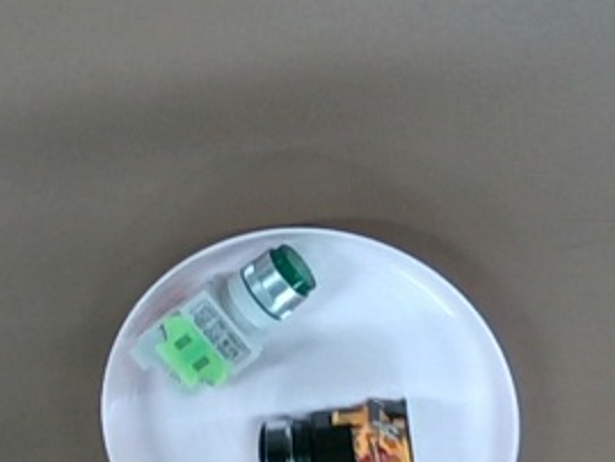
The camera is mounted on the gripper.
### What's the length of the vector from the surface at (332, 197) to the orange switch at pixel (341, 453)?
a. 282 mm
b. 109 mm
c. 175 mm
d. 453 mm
b

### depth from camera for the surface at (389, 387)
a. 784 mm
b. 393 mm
b

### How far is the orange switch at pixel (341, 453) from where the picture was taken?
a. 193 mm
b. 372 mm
b

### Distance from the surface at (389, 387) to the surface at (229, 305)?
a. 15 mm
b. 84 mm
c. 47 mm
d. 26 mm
b

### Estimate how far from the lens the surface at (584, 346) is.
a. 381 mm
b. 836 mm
a

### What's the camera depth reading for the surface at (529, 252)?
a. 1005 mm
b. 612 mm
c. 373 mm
c

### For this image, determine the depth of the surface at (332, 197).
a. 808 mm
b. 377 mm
b

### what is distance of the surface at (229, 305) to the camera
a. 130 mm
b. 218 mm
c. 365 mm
c

